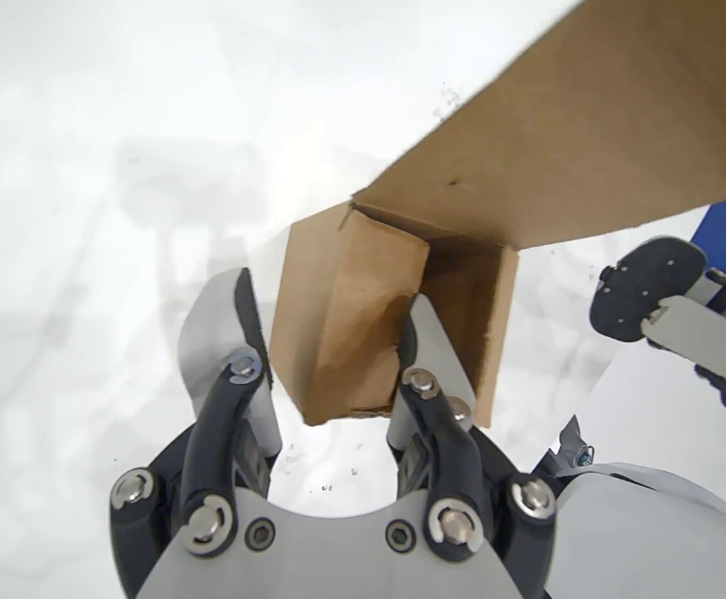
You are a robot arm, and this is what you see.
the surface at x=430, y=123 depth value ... 0.21 m
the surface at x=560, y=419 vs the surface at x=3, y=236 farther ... The surface at x=560, y=419
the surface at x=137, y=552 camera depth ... 0.06 m
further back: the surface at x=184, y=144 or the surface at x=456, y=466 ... The surface at x=184, y=144
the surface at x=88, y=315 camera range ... 0.14 m
